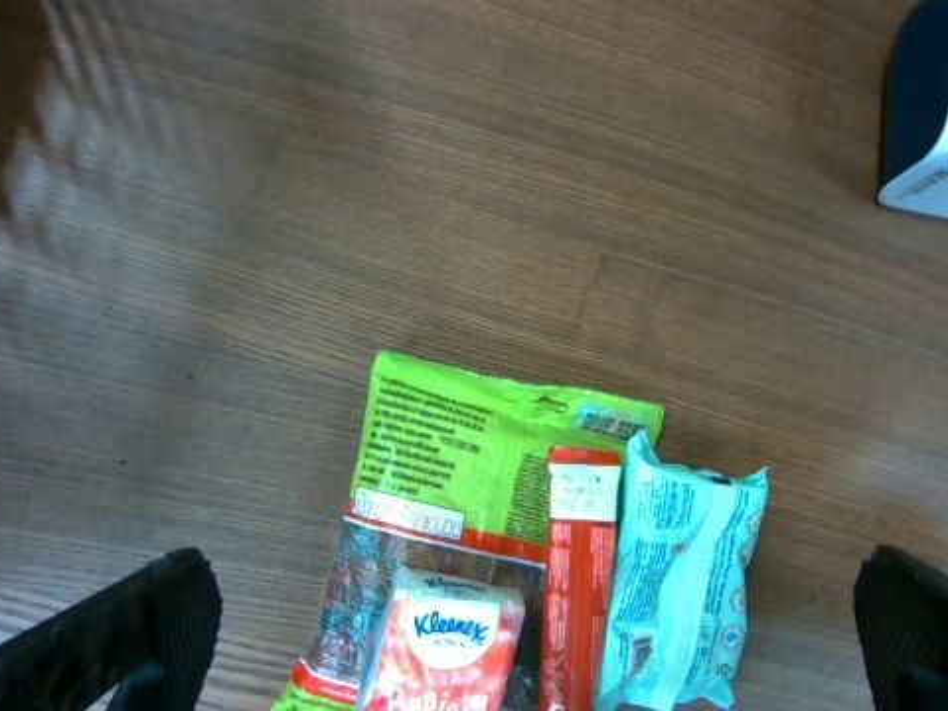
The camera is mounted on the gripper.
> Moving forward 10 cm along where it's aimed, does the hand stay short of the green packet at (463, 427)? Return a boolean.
True
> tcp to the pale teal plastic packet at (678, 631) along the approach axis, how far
About 13.7 cm along the axis.
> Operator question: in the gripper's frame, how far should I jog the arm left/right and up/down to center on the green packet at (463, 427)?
Move the gripper 3.4 cm to the left and 8.2 cm down.
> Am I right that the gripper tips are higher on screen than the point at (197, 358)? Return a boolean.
False.
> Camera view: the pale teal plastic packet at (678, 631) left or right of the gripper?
I'm going with right.
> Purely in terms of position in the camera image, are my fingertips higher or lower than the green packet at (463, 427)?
In the camera image, the fingertips appear lower than the green packet at (463, 427).
